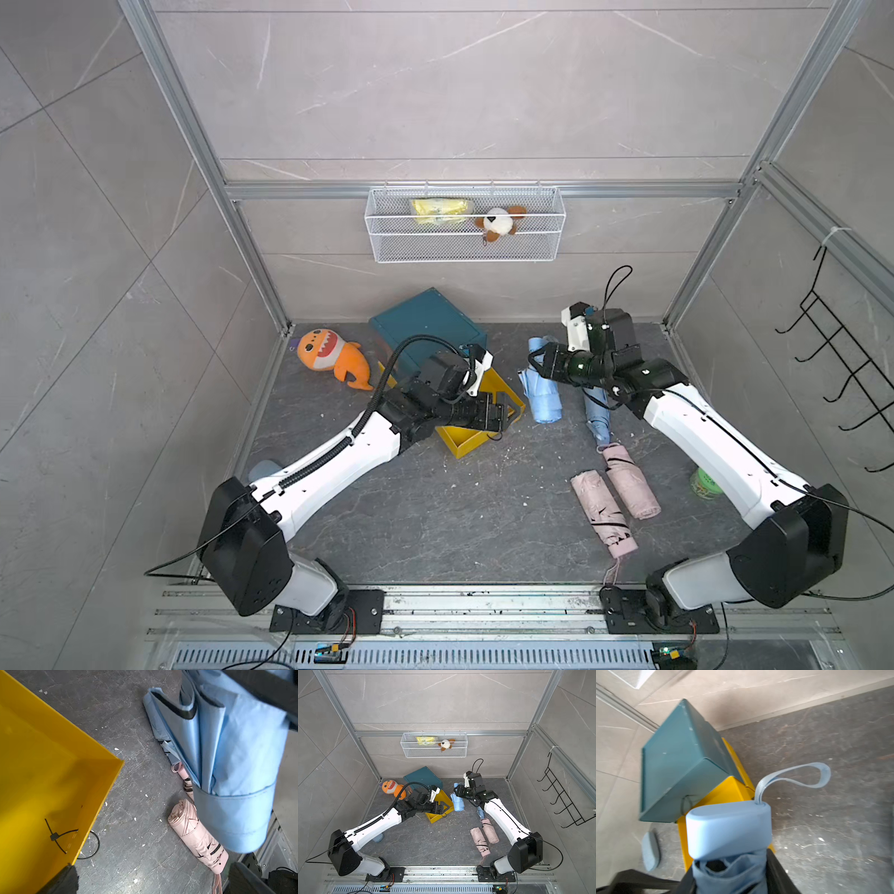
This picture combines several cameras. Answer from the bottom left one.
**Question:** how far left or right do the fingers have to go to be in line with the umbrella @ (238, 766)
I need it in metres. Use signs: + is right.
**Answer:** +0.050

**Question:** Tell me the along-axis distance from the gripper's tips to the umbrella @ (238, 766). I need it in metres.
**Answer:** 0.033

